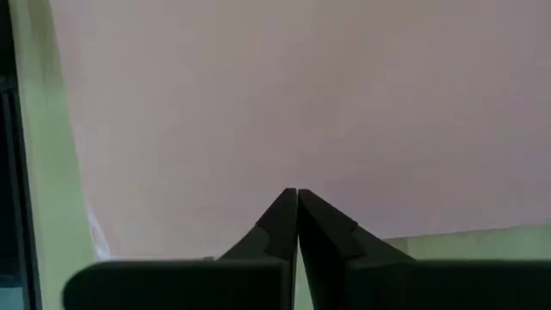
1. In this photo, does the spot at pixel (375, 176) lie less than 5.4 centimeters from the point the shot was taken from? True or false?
false
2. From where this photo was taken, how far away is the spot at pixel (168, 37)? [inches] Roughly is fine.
about 6 inches
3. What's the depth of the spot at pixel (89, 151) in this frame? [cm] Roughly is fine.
about 17 centimeters
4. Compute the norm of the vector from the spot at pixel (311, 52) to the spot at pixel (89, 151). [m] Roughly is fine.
about 0.14 meters
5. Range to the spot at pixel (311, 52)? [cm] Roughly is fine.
about 12 centimeters
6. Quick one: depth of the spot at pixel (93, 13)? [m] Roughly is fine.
about 0.16 meters
